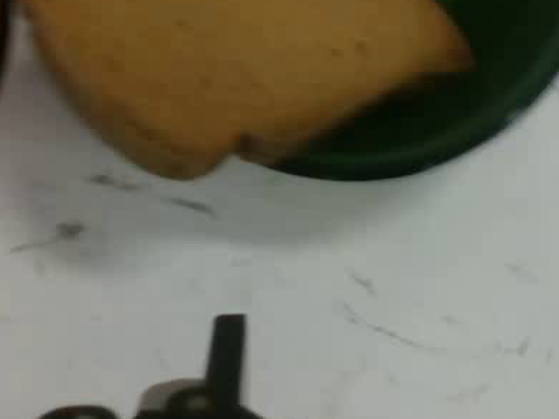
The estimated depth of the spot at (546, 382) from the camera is three hundred forty-five millimetres.
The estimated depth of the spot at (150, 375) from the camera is three hundred thirty-four millimetres.
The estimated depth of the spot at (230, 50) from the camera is two hundred fifty millimetres.
